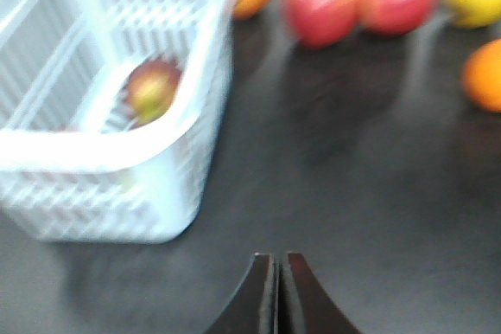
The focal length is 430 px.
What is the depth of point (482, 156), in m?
0.44
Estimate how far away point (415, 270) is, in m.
0.37
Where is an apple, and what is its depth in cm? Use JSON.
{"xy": [320, 12], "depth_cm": 46.1}
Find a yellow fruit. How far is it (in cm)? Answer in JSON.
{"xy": [477, 5], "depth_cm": 47.0}
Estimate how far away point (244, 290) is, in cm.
9.6
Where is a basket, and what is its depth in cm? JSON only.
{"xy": [83, 178], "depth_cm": 30.5}
